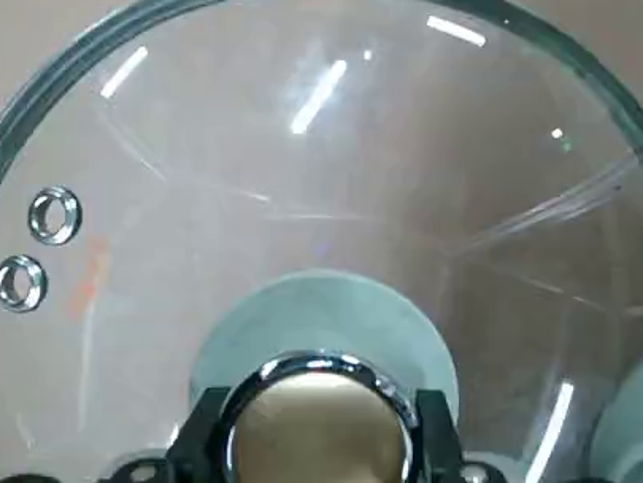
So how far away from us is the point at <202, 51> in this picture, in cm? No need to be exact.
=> 19 centimeters.
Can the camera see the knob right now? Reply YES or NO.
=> YES.
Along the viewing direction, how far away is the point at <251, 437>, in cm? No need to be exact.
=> 12 centimeters.
